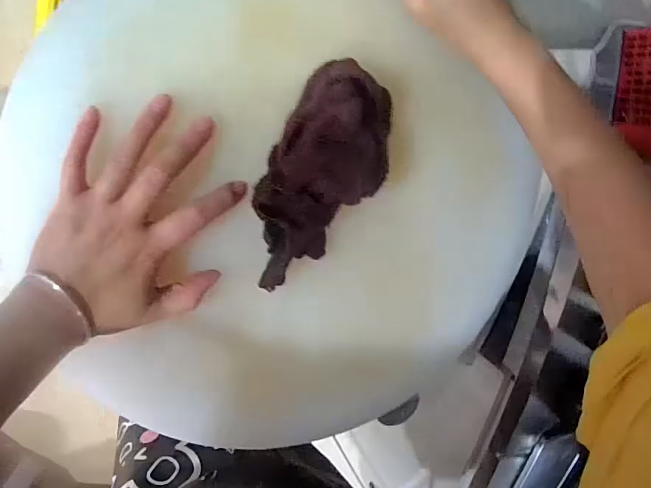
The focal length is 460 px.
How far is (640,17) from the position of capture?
380 mm

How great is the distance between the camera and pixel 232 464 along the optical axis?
1.471 feet

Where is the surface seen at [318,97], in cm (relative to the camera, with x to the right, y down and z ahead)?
(-0.4, -8.4, 25.1)

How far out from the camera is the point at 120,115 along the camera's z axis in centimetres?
24.5

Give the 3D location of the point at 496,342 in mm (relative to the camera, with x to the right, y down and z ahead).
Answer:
(243, 137, 602)

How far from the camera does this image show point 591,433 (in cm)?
21.6

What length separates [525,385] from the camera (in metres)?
0.515

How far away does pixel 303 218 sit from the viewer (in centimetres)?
27.7

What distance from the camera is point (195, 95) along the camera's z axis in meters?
0.257

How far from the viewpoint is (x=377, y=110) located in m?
0.263

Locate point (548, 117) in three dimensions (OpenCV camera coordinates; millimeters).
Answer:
(132, -78, 241)

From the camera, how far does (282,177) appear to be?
0.252 m
